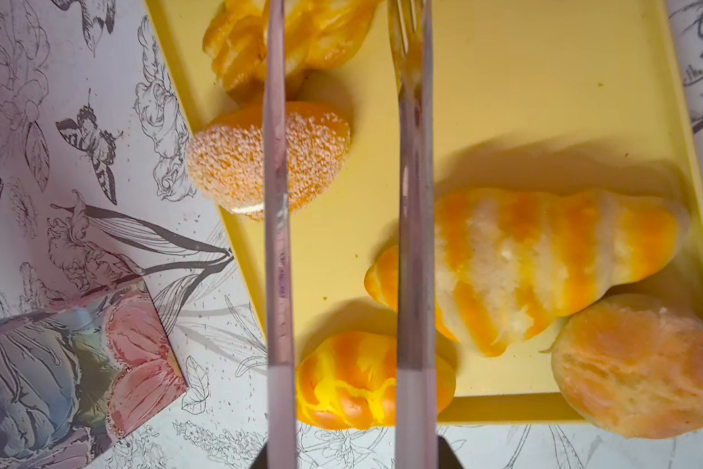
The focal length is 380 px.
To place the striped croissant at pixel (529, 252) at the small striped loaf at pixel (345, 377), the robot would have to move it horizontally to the left in the image.
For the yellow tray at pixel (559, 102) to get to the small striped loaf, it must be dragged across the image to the left.
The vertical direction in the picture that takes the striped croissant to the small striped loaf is down.
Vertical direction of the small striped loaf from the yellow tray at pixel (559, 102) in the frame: down
